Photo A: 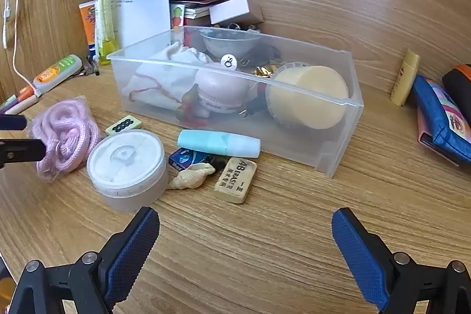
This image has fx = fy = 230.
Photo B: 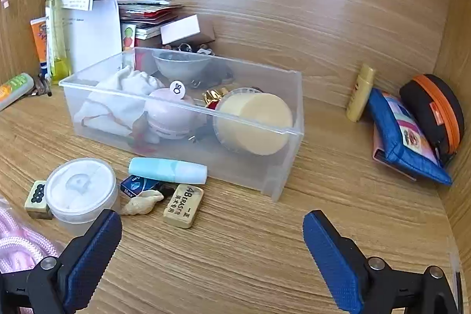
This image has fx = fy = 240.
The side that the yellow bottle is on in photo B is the left.
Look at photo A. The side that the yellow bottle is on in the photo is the right.
